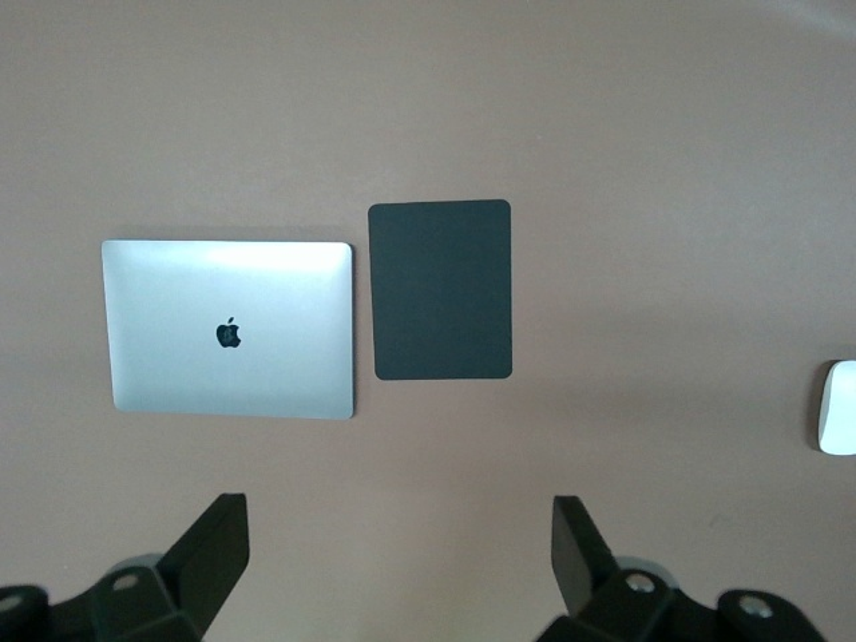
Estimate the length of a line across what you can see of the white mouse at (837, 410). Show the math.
Actual size ~ 10.9 cm
Opposite edges: (837, 363), (837, 454)
Apparent size = 454 - 363 = 91 px
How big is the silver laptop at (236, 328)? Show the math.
Actual size ~ 30.5 cm
Opposite edges: (109, 327), (352, 330)
Apparent size = sqrt((352 - 109)**2 + (330 - 327)**2) = 243 px
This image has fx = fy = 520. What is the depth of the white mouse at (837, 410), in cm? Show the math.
Depth = focal length * actual size / apparent size = 520 * 10.9 / 91 = 62.3 cm
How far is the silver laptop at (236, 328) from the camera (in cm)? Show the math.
Depth = focal length * actual size / apparent size = 520 * 30.5 / 243 = 65.3 cm
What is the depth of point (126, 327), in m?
0.633
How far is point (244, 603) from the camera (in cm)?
68.4
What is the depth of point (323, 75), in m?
0.583
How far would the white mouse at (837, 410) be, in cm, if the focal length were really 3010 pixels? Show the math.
Depth = focal length * actual size / apparent size = 3010 * 10.9 / 91 = 360.5 cm
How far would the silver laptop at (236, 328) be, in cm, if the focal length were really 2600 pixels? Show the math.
Depth = focal length * actual size / apparent size = 2600 * 30.5 / 243 = 326.3 cm
